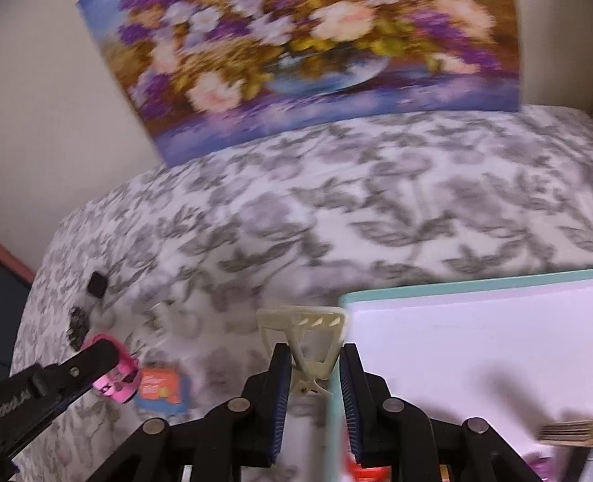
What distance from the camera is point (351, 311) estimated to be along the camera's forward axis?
207 mm

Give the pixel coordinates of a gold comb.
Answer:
(582, 431)

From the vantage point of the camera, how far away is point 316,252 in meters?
0.26

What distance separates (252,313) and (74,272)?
0.42 metres

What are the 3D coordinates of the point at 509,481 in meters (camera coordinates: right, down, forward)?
(0.050, 0.054, 0.032)

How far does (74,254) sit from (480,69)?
765mm

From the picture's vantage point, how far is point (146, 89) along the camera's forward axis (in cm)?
35.4

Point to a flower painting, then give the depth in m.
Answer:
(307,46), 0.298 m

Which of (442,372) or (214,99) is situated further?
(214,99)

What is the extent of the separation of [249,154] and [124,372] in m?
0.33

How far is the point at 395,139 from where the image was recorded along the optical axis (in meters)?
0.32

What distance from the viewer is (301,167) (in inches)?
13.12

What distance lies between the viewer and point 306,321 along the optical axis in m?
0.13

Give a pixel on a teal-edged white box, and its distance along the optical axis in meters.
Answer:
(481,284), 0.165 meters

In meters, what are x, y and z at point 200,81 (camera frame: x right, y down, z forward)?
(-0.140, -0.234, 0.347)

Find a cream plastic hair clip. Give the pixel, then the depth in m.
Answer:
(307,337), 0.131 m

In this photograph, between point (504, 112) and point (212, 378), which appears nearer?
point (212, 378)

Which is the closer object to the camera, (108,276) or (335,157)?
(335,157)

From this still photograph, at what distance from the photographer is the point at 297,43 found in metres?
0.30

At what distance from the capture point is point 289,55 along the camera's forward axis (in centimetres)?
31.1

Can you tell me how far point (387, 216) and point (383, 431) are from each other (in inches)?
8.53
